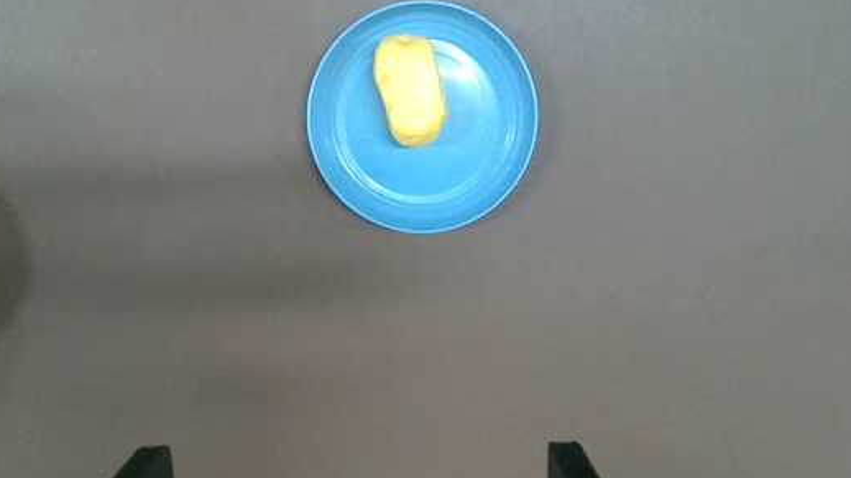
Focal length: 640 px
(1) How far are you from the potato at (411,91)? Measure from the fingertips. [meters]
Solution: About 0.382 m.
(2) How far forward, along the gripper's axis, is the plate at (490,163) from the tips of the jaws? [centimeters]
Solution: About 40.9 cm.
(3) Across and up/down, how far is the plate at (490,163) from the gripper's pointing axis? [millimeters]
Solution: Right: 92 mm, up: 65 mm.
